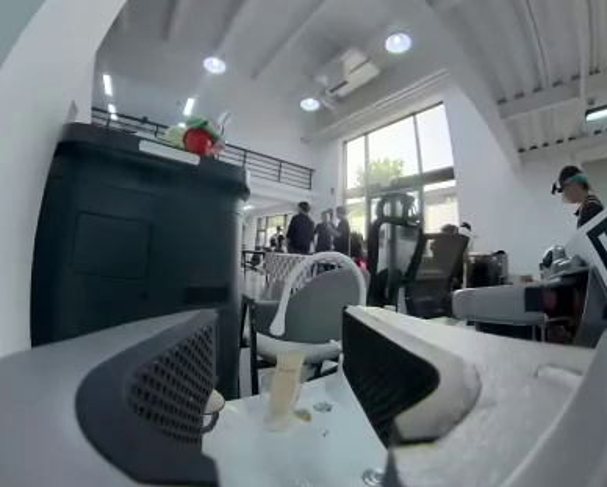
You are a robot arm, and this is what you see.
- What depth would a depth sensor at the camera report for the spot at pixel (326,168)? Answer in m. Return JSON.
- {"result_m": 6.84}
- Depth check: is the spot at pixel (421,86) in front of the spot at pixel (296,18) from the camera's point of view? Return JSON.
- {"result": false}
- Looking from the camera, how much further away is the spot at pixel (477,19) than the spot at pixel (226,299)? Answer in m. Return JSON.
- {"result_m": 0.54}
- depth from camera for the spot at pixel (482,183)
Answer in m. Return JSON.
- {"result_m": 3.99}
